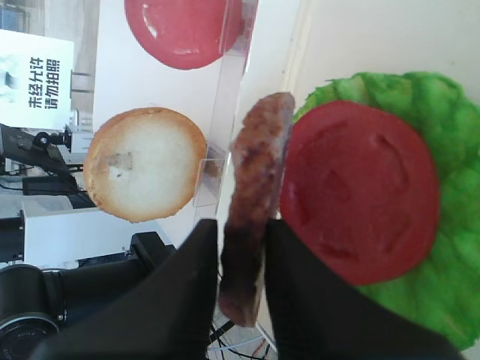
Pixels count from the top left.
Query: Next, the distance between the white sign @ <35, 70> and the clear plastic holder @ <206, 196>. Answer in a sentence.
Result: In the real scene, the white sign @ <35, 70> and the clear plastic holder @ <206, 196> are separated by 119.0 inches, point to point.
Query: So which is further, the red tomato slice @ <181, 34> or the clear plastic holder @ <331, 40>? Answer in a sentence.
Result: Between the red tomato slice @ <181, 34> and the clear plastic holder @ <331, 40>, the greater distance from the camera belongs to the red tomato slice.
